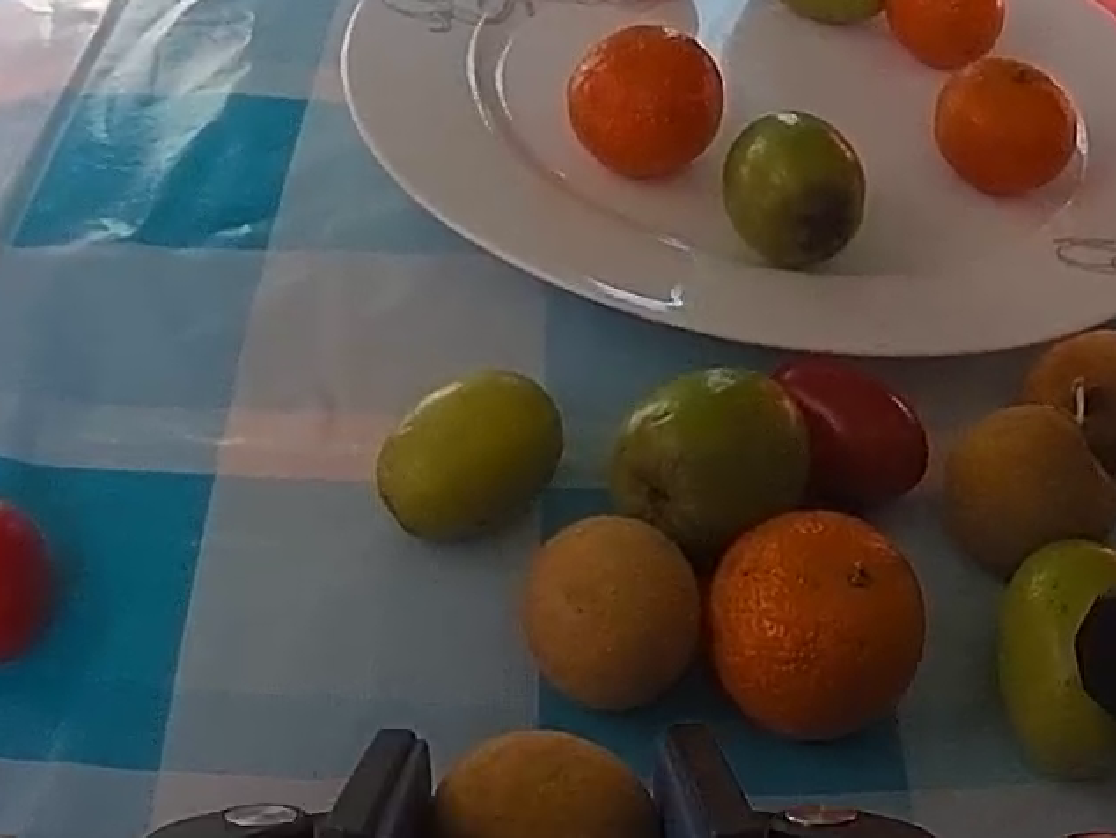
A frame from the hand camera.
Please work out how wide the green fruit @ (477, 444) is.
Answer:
3.1 centimetres
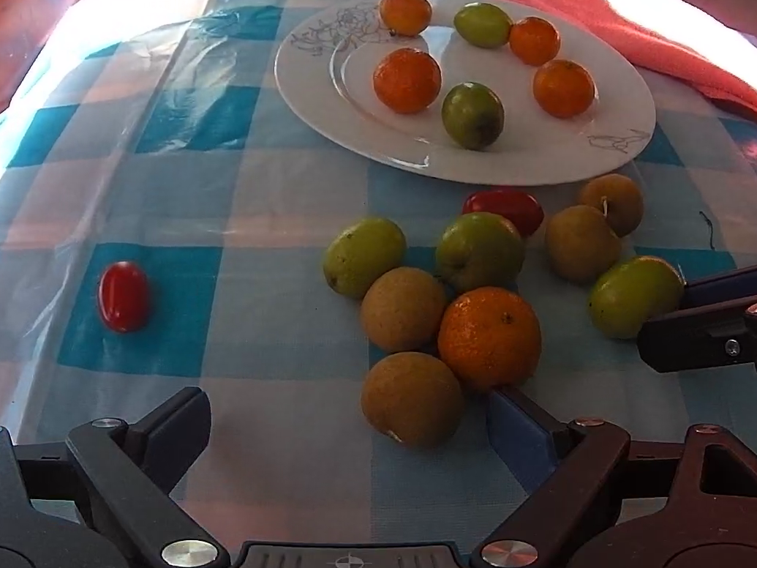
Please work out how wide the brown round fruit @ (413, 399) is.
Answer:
3.0 centimetres
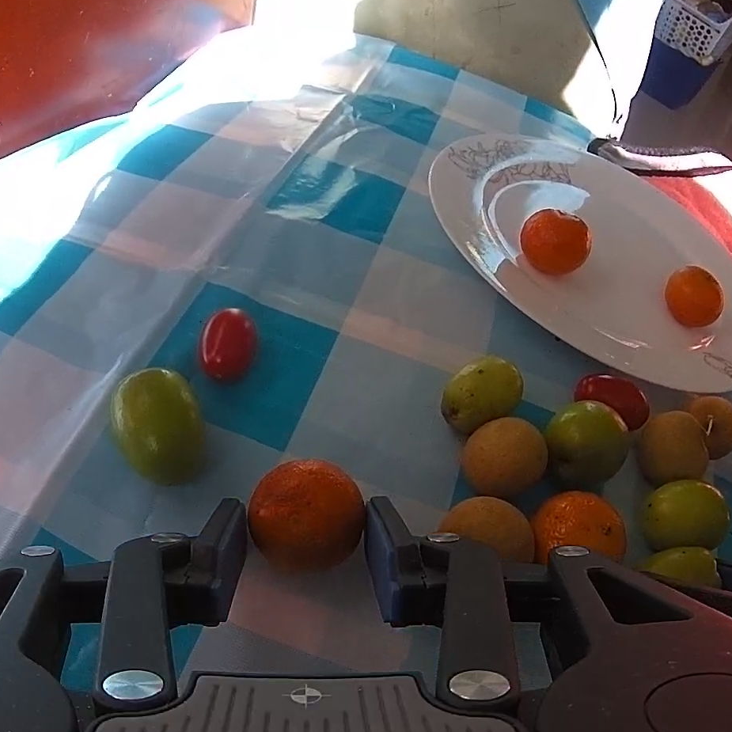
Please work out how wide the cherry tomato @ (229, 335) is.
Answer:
1.9 centimetres
